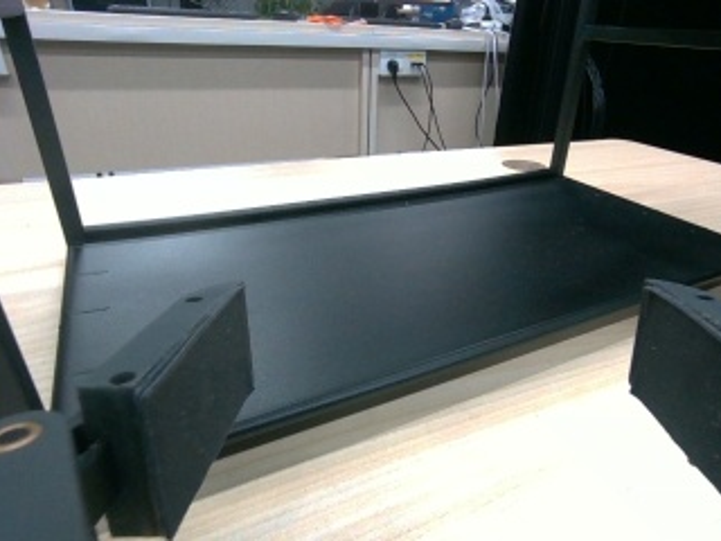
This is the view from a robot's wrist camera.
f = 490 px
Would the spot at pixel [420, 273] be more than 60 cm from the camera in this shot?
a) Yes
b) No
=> b
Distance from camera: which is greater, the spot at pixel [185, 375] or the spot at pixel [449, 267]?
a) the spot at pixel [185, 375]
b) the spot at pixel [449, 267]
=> b
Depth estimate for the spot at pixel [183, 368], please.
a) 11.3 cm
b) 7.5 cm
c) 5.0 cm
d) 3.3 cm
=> b
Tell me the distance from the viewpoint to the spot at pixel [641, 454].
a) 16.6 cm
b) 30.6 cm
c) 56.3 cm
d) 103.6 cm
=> a
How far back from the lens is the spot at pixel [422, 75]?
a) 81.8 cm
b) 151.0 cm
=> b
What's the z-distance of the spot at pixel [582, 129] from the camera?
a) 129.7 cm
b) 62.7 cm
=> a
